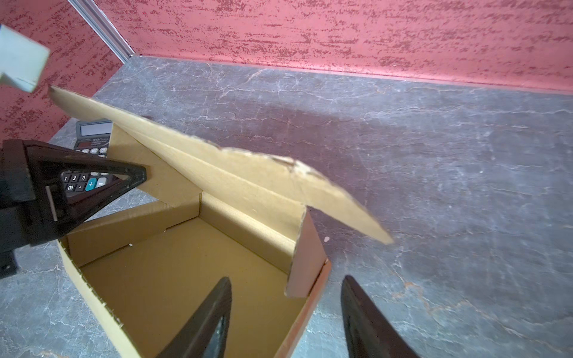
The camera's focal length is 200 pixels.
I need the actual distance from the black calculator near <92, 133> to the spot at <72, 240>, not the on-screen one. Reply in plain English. As the crow flies, the black calculator near <92, 133> to the spot at <72, 240> is 32.1 cm.
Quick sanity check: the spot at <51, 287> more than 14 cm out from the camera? yes
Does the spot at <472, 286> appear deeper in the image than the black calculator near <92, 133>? no
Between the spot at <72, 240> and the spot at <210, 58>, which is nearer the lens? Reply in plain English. Comparing the spot at <210, 58> with the spot at <72, 240>, the nearer to the camera is the spot at <72, 240>.
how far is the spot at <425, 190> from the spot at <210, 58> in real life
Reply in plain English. The spot at <425, 190> lies at a distance from the spot at <210, 58> of about 53.9 cm.
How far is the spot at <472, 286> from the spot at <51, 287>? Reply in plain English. The straight-line distance between the spot at <472, 286> and the spot at <51, 287> is 54.1 cm.
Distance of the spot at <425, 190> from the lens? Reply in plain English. Looking through the camera, the spot at <425, 190> is about 25.3 cm away.
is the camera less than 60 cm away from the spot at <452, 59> yes
